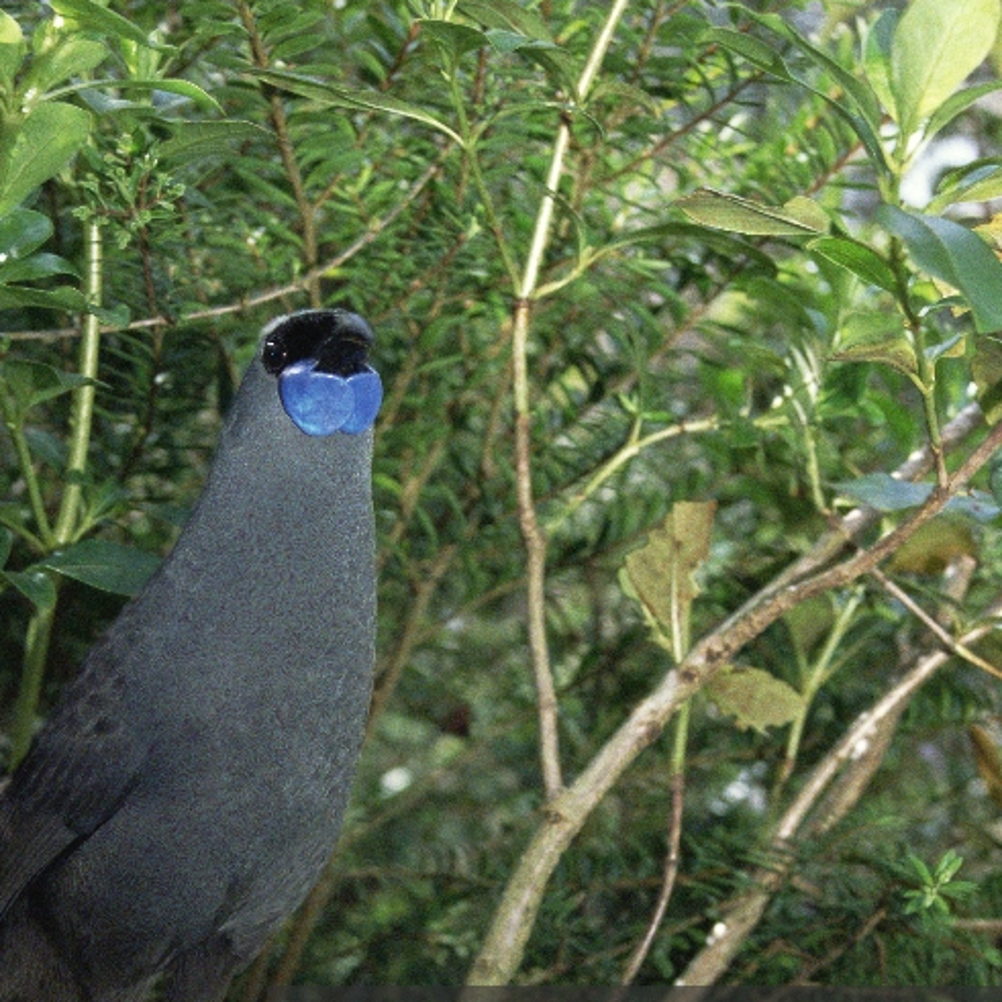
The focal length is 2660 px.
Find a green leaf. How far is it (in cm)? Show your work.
Pixel: (352, 101)
Opposite edges: (247, 76), (460, 135)
Size in the image = √((460 − 247)² + (135 − 76)²) = 221 px
Physical size ≈ 6.5 cm
Depth = focal length × physical size ÷ size in the image = 2660 × 6.5 ÷ 221 = 78.2 cm
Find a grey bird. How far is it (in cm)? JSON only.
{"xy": [166, 792], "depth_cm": 91.0}
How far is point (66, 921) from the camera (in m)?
0.94
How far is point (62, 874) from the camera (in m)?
0.94
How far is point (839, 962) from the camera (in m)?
0.98
